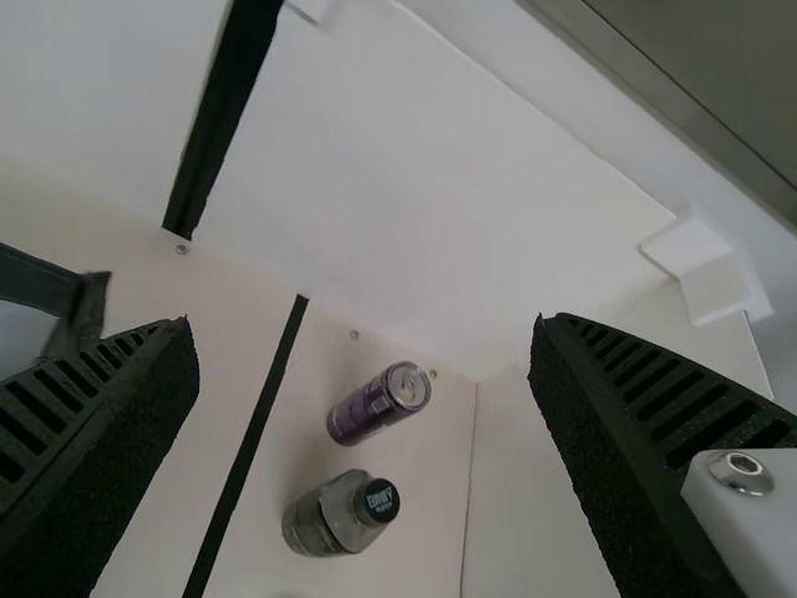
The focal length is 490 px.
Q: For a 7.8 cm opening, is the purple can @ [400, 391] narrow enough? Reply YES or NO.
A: YES.
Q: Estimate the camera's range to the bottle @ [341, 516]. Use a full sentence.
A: Looking through the camera, the bottle @ [341, 516] is about 44.1 cm away.
